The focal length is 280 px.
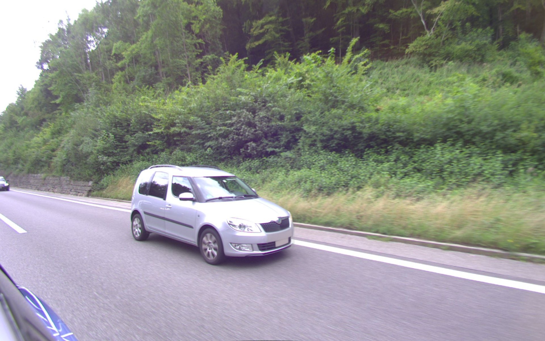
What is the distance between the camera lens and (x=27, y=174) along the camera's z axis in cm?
3384

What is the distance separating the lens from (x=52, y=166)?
2682 cm

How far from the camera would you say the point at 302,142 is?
1270 centimetres

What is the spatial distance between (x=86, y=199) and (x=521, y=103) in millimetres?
21397

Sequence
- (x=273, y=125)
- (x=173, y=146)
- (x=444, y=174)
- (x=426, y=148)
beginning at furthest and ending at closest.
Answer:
(x=173, y=146)
(x=273, y=125)
(x=426, y=148)
(x=444, y=174)

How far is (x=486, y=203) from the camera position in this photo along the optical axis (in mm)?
5826

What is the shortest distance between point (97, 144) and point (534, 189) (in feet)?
72.7

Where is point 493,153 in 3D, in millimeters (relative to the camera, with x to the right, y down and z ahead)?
(6733, -468, 8466)

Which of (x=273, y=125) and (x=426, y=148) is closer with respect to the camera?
(x=426, y=148)

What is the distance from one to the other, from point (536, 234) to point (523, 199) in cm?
104

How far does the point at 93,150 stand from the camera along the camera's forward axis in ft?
62.9

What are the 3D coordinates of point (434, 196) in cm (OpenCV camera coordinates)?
(457, 73, 780)

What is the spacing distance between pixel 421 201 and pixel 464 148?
2.99m

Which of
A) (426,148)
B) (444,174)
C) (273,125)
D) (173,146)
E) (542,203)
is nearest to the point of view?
(542,203)

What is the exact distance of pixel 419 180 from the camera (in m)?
8.50

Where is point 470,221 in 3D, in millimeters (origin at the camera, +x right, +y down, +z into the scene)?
(4067, 1014, 5705)

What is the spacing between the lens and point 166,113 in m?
19.0

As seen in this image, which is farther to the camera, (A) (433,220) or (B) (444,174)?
(B) (444,174)

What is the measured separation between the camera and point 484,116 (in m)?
8.66

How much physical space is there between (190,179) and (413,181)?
6357 millimetres

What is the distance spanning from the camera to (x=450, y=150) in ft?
29.1

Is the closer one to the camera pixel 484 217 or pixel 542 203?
pixel 484 217

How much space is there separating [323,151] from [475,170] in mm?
5112
